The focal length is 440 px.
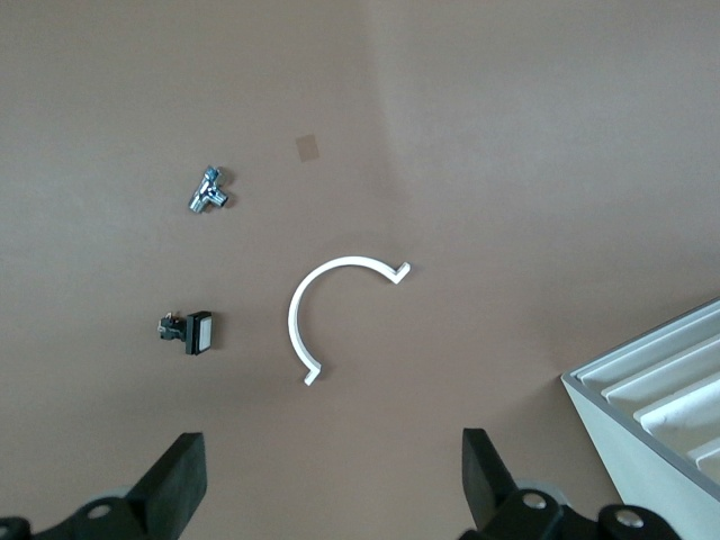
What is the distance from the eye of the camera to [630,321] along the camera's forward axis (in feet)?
1.849

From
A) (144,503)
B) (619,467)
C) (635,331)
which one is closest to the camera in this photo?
(144,503)

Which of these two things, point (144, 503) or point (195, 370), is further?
point (195, 370)

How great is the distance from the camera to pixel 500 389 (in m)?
0.575

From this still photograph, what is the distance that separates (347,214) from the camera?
1.794ft

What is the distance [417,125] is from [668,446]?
0.426 meters

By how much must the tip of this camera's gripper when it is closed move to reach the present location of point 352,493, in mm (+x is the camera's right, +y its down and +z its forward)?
(-4, 235, 427)

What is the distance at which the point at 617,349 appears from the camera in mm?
561

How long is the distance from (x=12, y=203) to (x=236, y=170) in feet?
0.941

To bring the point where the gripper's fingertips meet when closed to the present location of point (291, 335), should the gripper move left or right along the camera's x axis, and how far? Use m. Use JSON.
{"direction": "left", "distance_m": 0.079}

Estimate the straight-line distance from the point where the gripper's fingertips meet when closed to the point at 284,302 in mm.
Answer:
407

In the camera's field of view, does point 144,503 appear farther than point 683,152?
No

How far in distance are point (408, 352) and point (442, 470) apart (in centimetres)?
17.2

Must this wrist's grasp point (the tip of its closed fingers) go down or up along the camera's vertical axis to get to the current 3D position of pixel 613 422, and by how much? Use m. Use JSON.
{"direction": "down", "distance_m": 0.090}

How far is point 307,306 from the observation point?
1.841 ft

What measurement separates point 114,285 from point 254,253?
18.7 centimetres

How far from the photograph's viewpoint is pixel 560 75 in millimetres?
527

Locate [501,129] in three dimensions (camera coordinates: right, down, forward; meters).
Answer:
(0.170, -0.179, 0.535)

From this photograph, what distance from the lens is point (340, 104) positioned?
1.741 ft

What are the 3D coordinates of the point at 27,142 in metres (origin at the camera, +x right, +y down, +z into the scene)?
(-0.416, -0.164, 0.535)

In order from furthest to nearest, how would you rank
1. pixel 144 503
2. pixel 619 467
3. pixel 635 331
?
pixel 635 331, pixel 619 467, pixel 144 503

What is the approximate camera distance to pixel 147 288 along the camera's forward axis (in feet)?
1.830

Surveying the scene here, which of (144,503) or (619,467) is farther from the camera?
(619,467)

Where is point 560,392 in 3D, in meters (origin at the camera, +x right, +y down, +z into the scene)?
(0.262, 0.155, 0.575)

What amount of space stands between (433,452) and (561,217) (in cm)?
35.0

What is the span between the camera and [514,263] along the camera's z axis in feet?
1.820

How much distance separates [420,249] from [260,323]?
0.226m
